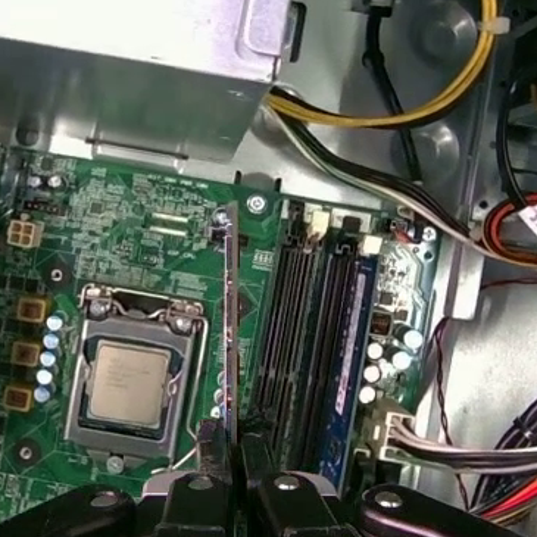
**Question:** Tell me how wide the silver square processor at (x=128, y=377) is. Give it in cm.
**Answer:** 3 centimeters.

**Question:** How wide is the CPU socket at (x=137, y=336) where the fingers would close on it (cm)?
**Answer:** 5 centimeters.

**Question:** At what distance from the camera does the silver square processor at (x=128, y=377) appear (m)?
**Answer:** 0.24 meters.

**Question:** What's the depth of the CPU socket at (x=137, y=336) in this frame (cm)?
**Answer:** 24 centimeters.

